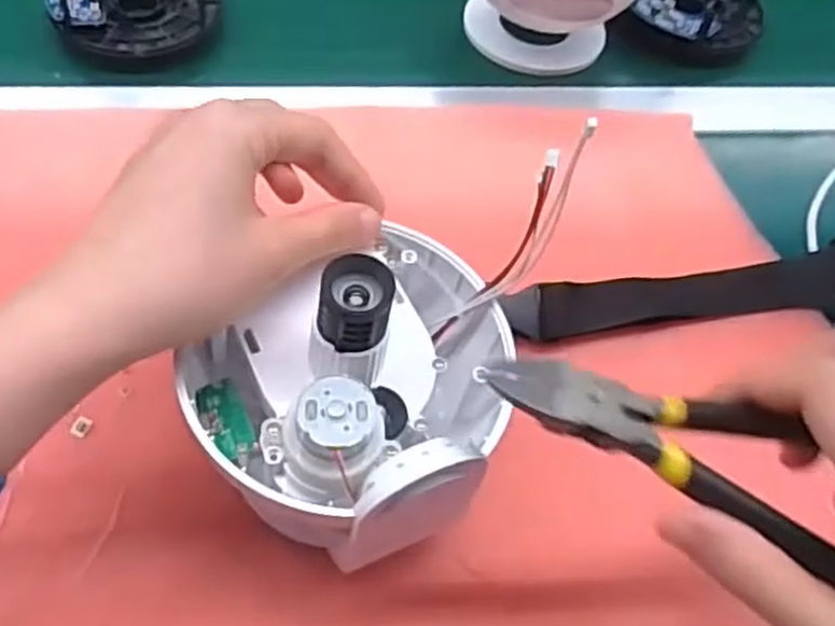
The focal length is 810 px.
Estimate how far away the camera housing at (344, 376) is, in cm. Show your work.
Endpoints: (229, 485), (504, 315)
Actual size ~ 10.8 cm
Size in pixels = sqrt((504 - 229)**2 + (485 - 315)**2) = 323 px
Distance = focal length * actual size / size in pixels = 810 * 10.8 / 323 = 27.1 cm
